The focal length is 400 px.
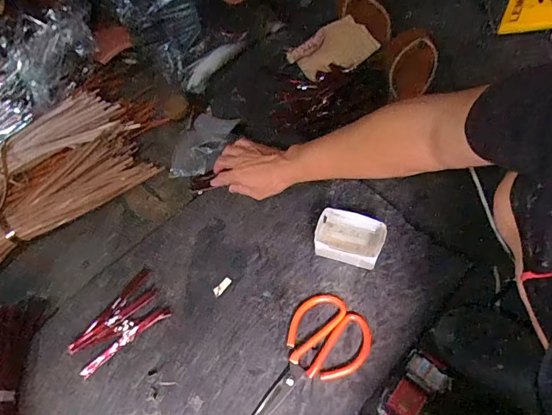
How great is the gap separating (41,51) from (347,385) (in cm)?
84.9

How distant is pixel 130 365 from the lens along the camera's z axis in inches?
23.04

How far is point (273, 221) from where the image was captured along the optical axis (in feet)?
2.217

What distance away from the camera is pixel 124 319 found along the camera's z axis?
0.613 metres

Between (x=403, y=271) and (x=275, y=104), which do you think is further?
(x=275, y=104)

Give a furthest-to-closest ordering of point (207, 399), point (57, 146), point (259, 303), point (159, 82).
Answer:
point (159, 82) → point (57, 146) → point (259, 303) → point (207, 399)

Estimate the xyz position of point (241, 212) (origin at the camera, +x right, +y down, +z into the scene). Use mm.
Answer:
(-60, 9, 688)

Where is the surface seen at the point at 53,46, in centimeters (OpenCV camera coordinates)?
(-45.3, -32.7, 80.8)

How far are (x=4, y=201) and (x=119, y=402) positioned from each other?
0.437 metres

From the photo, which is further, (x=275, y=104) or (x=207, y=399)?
(x=275, y=104)

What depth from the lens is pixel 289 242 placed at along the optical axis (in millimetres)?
657

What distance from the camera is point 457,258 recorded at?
2.073 feet

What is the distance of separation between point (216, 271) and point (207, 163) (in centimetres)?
21.4

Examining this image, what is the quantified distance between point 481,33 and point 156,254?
80.6cm

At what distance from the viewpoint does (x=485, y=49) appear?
2.846 ft

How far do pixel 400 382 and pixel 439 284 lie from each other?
6.18 inches

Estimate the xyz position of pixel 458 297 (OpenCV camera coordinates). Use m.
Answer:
(0.275, 0.136, 0.599)

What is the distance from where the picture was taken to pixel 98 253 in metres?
0.685

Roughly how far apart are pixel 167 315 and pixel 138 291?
2.54 inches

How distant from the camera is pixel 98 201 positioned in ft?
2.465

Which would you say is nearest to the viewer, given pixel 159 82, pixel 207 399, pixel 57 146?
pixel 207 399

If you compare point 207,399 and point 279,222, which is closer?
point 207,399

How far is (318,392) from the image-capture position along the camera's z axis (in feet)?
1.792
